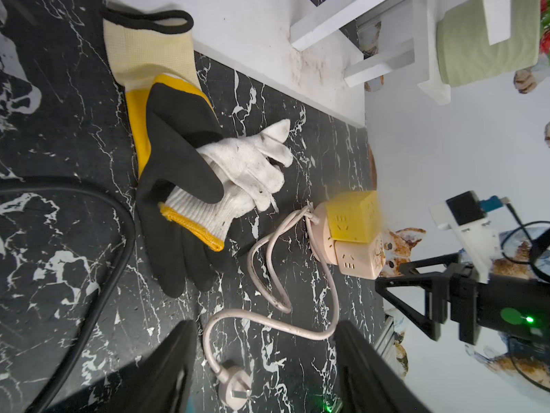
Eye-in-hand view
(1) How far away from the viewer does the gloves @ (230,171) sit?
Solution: 24.0 cm.
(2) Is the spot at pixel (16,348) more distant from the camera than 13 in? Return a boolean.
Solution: False
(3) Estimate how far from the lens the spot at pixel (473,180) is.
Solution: Depth: 51.5 cm.
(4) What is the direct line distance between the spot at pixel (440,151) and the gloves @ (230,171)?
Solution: approx 52.3 cm
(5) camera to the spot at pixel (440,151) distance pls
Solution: 53.7 cm.
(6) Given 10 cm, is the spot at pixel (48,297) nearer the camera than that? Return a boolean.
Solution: False
